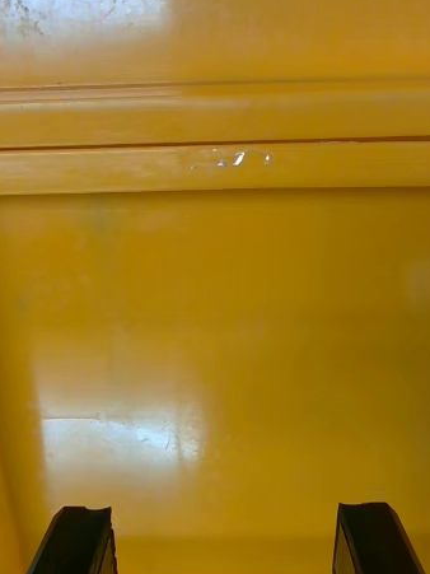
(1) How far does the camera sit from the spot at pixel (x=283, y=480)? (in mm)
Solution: The camera is 296 mm from the spot at pixel (x=283, y=480).
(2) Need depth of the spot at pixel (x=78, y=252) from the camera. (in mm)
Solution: 251 mm from the camera.
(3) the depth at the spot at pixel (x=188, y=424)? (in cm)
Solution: The spot at pixel (x=188, y=424) sits about 28.4 cm away.
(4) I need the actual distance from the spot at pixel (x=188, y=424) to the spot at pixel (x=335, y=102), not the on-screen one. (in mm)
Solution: approx 193 mm
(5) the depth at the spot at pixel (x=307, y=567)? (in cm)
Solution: It's roughly 32.1 cm from the lens.
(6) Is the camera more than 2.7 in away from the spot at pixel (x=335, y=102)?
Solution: Yes.
